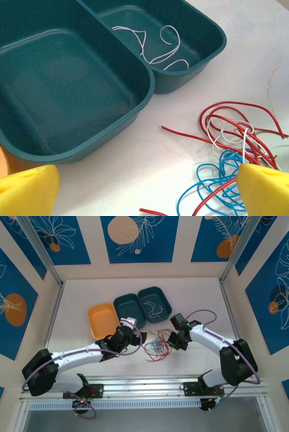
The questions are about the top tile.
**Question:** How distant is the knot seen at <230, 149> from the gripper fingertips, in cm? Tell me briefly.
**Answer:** Measured from the fingertips, the knot seen at <230, 149> is 18.9 cm away.

